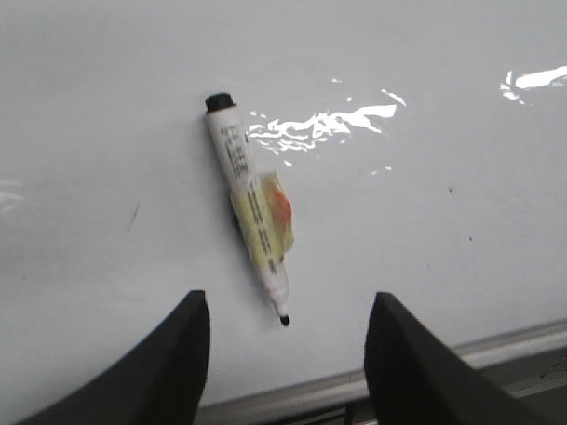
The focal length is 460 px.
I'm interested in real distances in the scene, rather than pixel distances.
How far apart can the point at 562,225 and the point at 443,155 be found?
93 mm

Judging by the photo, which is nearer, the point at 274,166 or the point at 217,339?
the point at 274,166

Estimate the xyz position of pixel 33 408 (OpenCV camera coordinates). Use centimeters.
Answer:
(-14.1, 11.0, 26.7)

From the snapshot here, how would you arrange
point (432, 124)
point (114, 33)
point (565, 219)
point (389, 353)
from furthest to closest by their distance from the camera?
point (565, 219) > point (432, 124) > point (114, 33) > point (389, 353)

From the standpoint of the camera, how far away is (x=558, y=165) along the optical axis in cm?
27.0

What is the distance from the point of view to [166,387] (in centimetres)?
7.9

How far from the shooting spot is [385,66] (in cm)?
23.9

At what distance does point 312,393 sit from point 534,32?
24.0cm

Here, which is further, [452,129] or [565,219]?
[565,219]

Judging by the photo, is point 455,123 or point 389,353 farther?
point 455,123

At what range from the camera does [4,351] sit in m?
0.26

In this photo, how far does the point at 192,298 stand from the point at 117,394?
3.7cm

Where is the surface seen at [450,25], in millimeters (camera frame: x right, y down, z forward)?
(87, -98, 237)

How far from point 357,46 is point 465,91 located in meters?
0.07

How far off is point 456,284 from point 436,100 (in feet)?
0.37

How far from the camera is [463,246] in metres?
0.28

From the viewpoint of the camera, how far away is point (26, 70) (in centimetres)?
21.9

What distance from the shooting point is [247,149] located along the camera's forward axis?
212 mm

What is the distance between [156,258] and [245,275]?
4.9 cm

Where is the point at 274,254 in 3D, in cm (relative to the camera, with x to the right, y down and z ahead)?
(-0.5, 2.1, 23.2)

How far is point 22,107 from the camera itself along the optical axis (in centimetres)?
22.3

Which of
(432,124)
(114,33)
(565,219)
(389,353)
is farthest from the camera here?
(565,219)

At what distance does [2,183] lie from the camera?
0.762 feet
